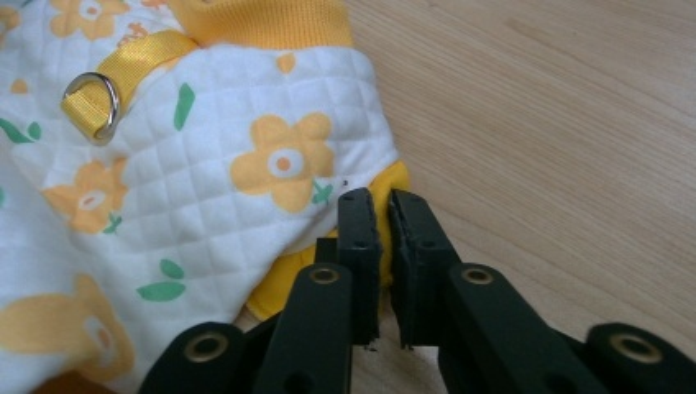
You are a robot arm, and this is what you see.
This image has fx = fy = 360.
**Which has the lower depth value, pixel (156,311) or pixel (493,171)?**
pixel (156,311)

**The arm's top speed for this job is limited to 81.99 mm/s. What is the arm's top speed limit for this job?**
The arm's top speed is limited to 81.99 mm/s.

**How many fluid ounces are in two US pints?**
32 fluid ounces

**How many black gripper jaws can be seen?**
Two jaws

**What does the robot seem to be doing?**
Gripping the edge of a cloth item

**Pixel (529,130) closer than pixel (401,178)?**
no

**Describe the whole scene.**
A white quilted fabric item with a yellow and orange flower print and green leaves lies on a light wood-grain surface. It has yellow trim and a yellow strap looped through metal hardware. A black gripper reaches in from the bottom of the view.

